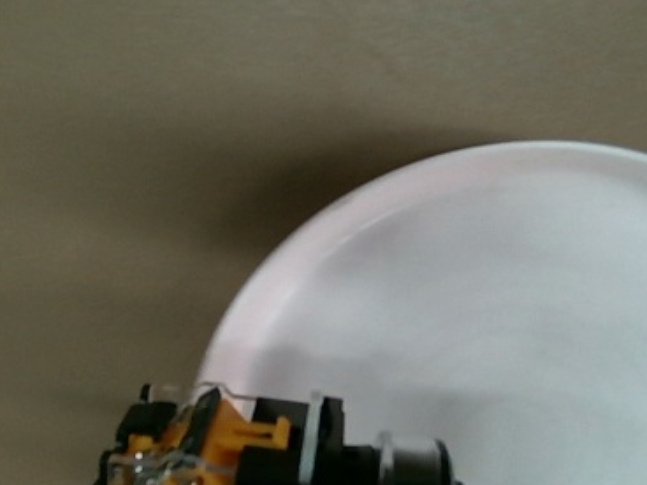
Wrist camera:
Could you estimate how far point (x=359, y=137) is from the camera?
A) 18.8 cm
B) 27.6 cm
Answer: A
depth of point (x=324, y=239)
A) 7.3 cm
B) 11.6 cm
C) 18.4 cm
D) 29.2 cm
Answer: C
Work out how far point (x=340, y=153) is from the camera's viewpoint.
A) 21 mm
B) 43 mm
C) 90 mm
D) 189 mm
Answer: D
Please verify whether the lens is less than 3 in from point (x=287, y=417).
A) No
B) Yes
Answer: A
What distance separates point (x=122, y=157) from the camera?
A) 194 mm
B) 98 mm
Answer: A
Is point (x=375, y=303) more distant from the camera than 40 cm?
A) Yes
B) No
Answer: B
